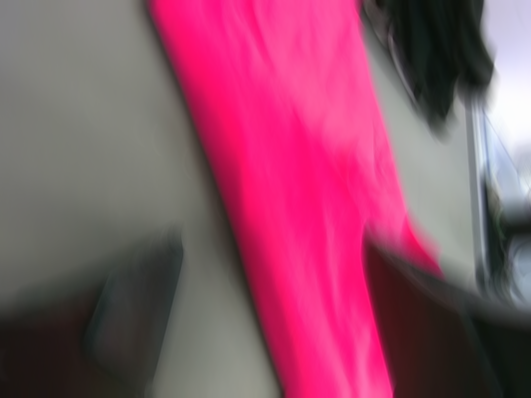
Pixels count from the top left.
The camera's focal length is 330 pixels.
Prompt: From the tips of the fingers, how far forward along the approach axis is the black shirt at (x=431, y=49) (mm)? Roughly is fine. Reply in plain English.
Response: In the gripper's forward direction, the gap from the tips to the black shirt at (x=431, y=49) measures 281 mm.

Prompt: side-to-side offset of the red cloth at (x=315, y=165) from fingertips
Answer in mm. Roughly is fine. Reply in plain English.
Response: The left/right displacement of the red cloth at (x=315, y=165) relative to the tool tip is 30 mm right.

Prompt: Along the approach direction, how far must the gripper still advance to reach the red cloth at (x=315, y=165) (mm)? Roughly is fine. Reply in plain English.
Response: Only counting the approach direction, the red cloth at (x=315, y=165) is forward of the fingertip plane by 82 mm.

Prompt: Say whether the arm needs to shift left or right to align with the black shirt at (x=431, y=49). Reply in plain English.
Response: To reach the black shirt at (x=431, y=49), the hand has to go right.

